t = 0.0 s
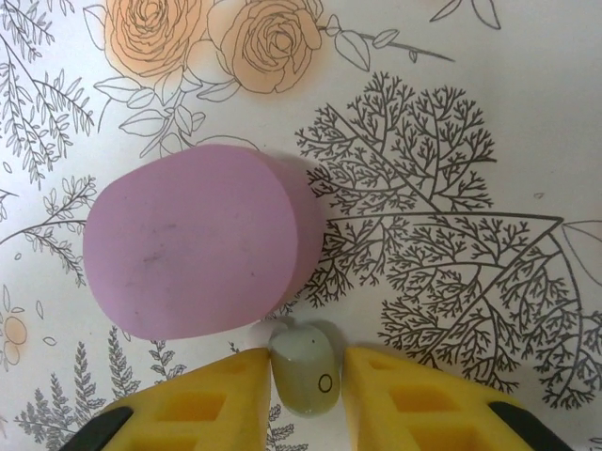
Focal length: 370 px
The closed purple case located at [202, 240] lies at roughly 7.7 centimeters from the camera.
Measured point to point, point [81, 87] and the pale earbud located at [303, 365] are 11.4 centimeters apart.
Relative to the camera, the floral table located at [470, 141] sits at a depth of 8.0 centimeters.
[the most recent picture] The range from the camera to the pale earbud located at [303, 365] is 9.0 centimeters.
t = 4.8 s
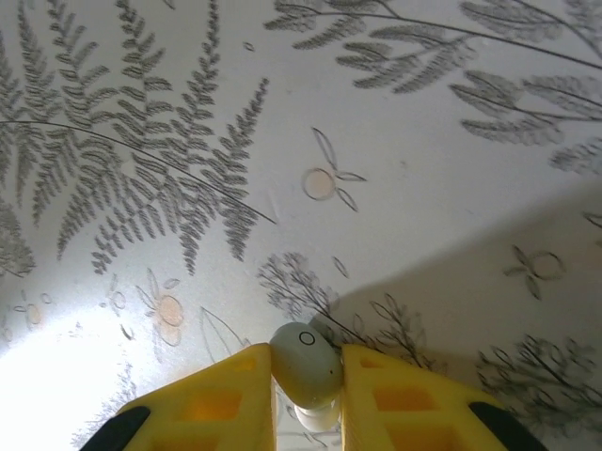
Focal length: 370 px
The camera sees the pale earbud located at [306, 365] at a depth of 8.8 centimeters.
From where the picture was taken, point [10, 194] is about 15.3 centimeters away.
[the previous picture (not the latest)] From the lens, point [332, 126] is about 9.1 centimeters away.
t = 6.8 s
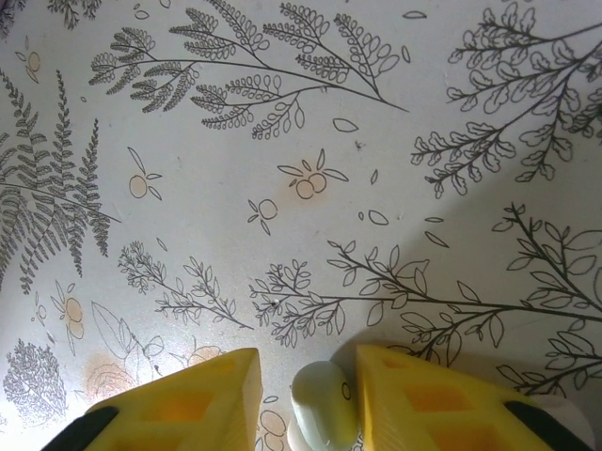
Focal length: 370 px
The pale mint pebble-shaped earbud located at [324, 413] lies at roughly 8.9 centimeters from the camera.
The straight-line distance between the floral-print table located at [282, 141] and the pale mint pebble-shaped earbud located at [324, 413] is 6.9 centimeters.
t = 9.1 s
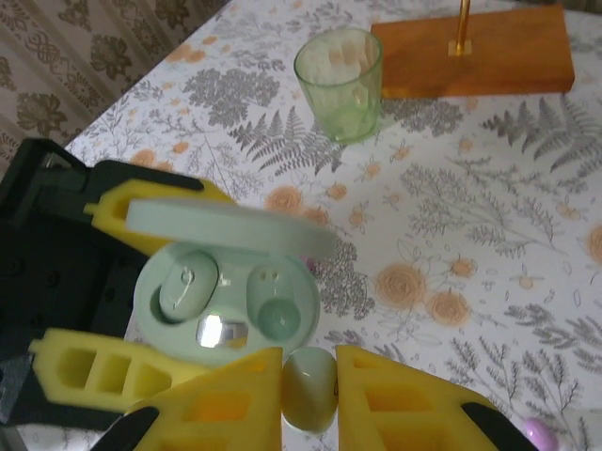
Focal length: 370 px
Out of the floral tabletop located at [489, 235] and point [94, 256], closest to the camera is point [94, 256].
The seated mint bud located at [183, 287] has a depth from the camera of 11.3 centimeters.
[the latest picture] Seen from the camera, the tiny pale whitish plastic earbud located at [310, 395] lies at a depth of 8.5 centimeters.
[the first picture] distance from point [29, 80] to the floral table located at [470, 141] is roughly 14.8 centimeters
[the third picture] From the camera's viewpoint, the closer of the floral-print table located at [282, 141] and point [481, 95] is point [481, 95].
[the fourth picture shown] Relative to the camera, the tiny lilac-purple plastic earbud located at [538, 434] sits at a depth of 23.2 centimeters.
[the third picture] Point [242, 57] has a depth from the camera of 10.0 centimeters.
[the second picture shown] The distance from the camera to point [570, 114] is 6.9 centimeters.
